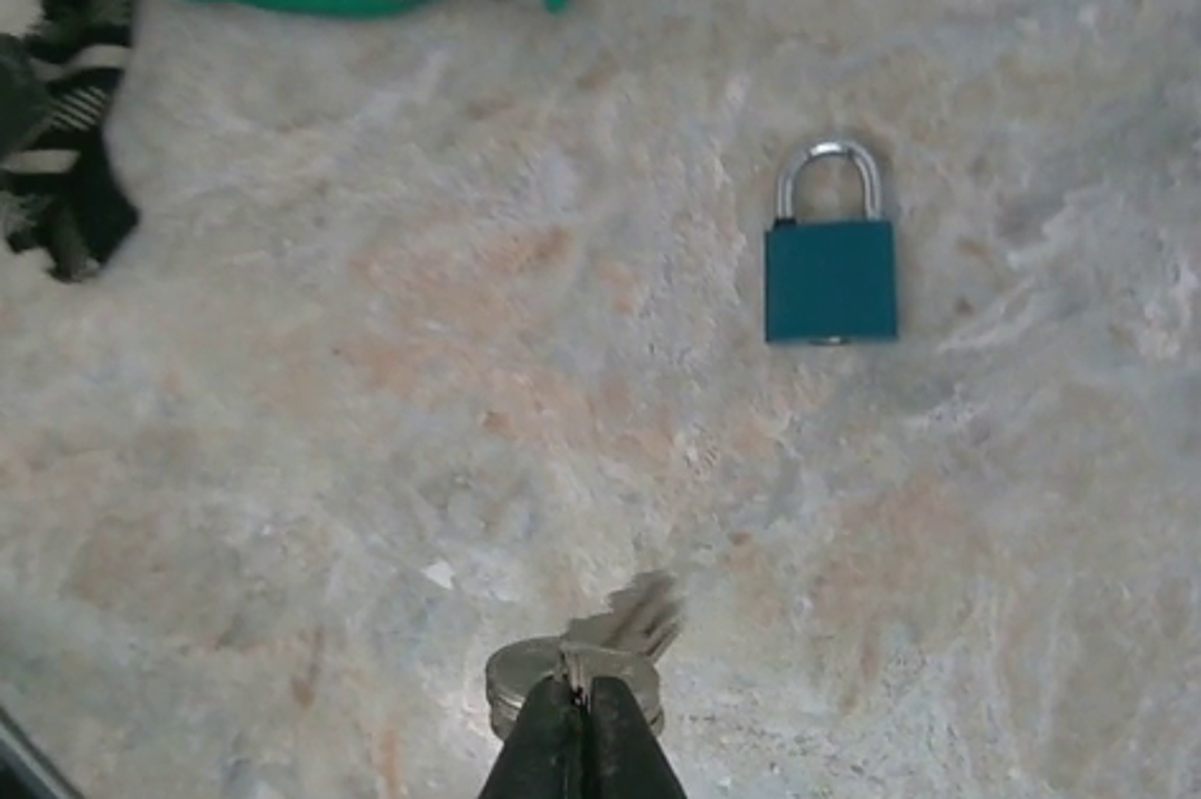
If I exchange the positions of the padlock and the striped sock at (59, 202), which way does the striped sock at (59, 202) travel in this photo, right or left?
Right
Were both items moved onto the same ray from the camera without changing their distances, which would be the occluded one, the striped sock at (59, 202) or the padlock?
The striped sock
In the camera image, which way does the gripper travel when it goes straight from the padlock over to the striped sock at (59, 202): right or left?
Left
